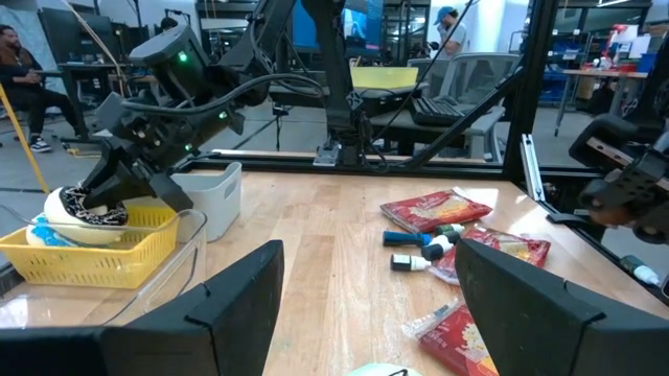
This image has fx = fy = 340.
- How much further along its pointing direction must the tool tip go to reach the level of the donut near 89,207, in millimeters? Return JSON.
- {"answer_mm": 263}
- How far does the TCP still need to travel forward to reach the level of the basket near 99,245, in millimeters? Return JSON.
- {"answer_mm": 236}
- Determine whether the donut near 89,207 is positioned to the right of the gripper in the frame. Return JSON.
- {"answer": false}
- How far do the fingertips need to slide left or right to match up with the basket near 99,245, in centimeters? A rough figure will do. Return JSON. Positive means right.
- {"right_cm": -28}
